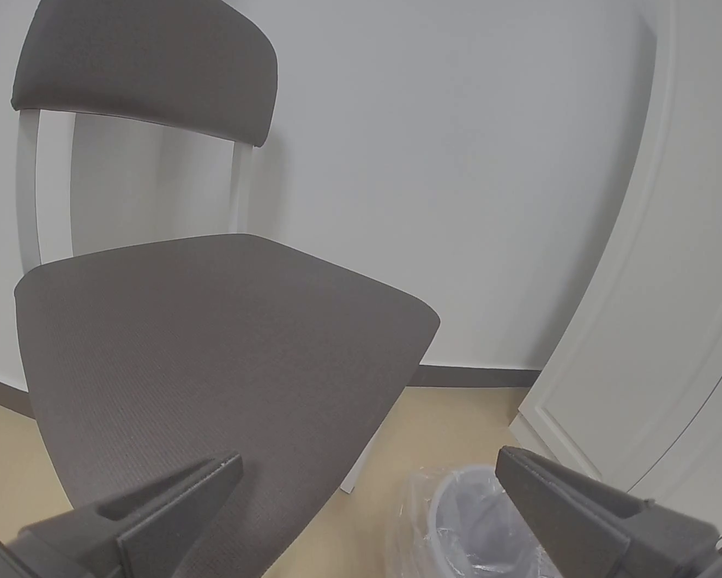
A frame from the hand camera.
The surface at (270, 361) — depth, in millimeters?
171mm.

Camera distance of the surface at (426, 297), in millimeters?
775mm.

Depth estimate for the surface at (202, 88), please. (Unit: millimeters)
276mm.

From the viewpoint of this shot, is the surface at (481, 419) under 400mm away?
No.

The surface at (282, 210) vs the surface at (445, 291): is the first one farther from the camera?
No.

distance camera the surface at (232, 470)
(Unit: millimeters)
77mm.

